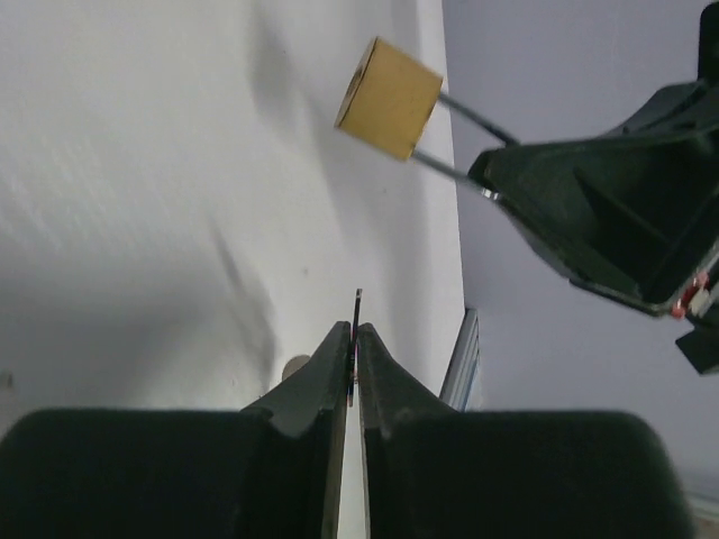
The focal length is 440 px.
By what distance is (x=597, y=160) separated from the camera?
15.8 centimetres

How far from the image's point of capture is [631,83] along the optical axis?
36.7cm

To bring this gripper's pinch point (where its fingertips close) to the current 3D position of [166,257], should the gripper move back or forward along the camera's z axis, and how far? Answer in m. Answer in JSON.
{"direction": "back", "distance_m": 0.034}

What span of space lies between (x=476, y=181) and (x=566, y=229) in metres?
0.04

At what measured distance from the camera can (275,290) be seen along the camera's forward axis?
0.532ft

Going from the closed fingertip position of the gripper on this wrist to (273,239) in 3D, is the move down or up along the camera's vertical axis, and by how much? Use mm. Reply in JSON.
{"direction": "up", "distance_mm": 32}

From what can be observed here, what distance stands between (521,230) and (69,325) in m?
0.15

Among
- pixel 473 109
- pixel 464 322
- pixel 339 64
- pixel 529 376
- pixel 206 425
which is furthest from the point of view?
pixel 529 376

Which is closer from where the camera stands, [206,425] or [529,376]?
[206,425]

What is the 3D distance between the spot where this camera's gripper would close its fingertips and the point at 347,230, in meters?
0.08

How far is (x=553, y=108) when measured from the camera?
40.1 centimetres

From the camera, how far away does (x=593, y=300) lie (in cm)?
50.8

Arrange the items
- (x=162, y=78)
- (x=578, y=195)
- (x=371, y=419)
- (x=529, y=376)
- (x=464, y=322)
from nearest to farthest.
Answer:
1. (x=371, y=419)
2. (x=162, y=78)
3. (x=578, y=195)
4. (x=464, y=322)
5. (x=529, y=376)

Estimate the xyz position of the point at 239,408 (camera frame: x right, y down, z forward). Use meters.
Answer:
(-0.042, 0.045, 0.148)

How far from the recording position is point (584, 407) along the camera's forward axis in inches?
23.92

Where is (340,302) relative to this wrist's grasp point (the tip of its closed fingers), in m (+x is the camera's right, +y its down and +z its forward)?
(-0.006, -0.006, 0.063)

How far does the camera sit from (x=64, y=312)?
3.62 inches

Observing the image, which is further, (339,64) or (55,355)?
(339,64)

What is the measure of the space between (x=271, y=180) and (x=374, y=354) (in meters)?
0.08

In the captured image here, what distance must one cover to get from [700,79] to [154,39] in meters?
0.23

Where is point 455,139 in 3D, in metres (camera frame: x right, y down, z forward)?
(0.092, -0.134, 0.429)

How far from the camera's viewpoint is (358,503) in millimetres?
256

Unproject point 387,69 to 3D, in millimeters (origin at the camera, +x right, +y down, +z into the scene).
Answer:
(7, -61, 128)

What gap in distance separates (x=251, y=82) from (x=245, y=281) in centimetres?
6.5

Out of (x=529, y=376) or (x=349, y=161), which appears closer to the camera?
(x=349, y=161)

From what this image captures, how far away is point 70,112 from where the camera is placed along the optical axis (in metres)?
0.09

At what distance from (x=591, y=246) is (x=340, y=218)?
106mm
